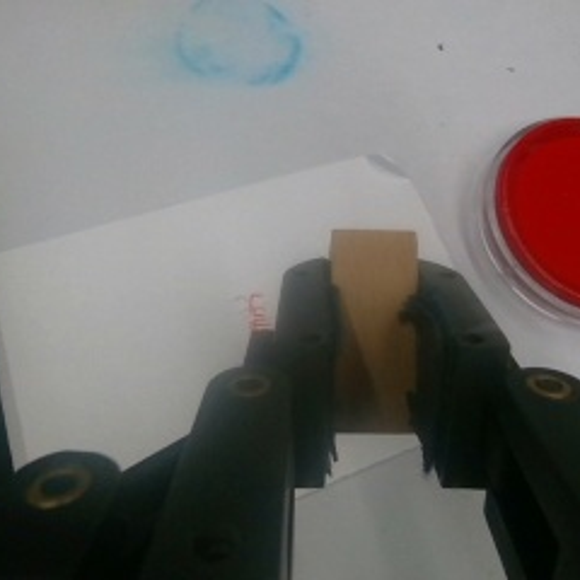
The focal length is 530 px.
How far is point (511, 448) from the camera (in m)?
0.070
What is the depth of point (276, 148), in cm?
19.3
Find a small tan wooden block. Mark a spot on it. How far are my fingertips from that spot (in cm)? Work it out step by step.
Where the fingertips would meet: at (366, 320), depth ≈ 11.2 cm
Small tan wooden block: at (373, 257), depth ≈ 9.5 cm
Ahead = object depth - fingertip depth = 9.5 - 11.2 = -1.7 cm
Right of the fingertips ≈ 0.0 cm
Down from the fingertips ≈ -1.2 cm
Straight-line distance = sqrt(ahead^2 + right^2 + down^2) = sqrt((-1.7)^2 + 0.0^2 + (-1.2)^2) = 2.1 cm
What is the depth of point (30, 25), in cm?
19.8
